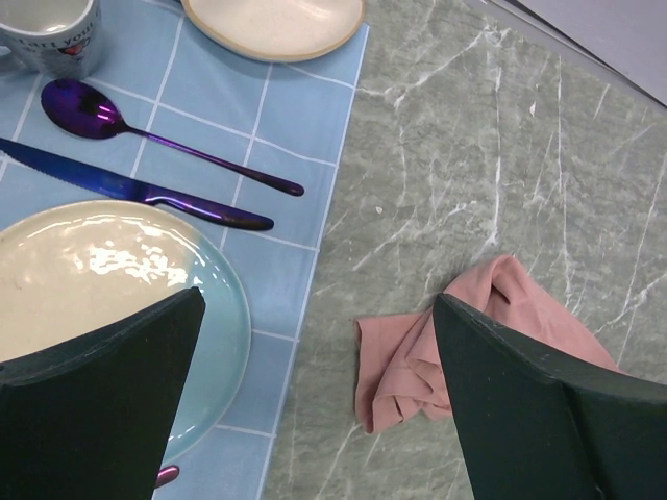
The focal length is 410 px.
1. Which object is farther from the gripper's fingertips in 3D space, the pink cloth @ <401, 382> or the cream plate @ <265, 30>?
the cream plate
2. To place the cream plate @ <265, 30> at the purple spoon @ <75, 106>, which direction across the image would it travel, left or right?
left
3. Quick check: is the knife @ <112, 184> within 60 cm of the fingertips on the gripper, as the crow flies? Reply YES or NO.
YES
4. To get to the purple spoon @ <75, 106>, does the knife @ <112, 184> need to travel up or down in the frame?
up
